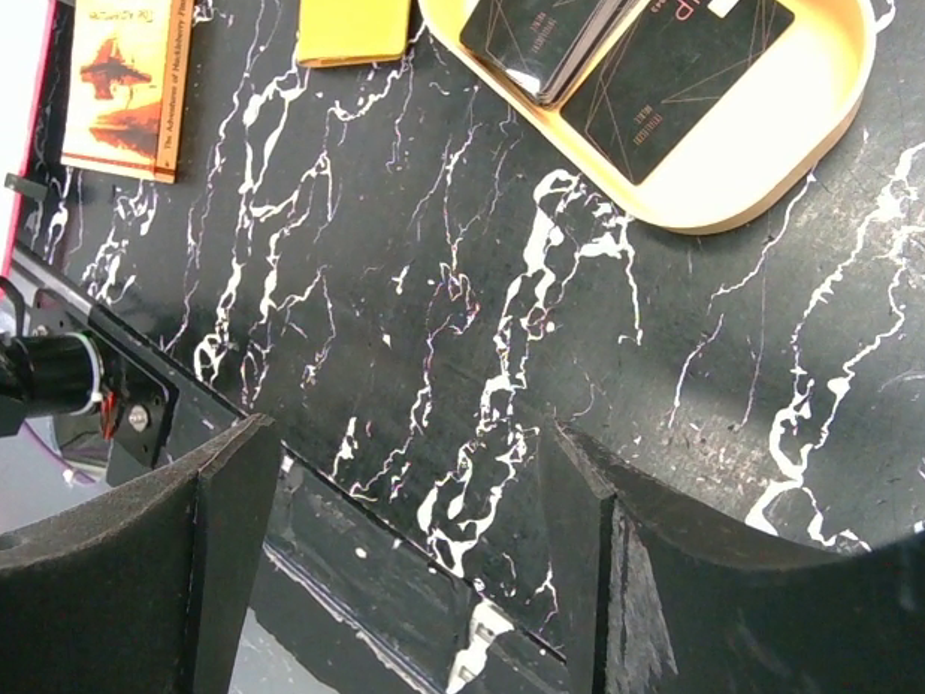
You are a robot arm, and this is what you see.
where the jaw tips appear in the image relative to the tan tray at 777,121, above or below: below
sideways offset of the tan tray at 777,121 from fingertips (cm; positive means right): 14.3
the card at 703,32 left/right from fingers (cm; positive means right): 12.0
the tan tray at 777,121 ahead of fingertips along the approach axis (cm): 14.7
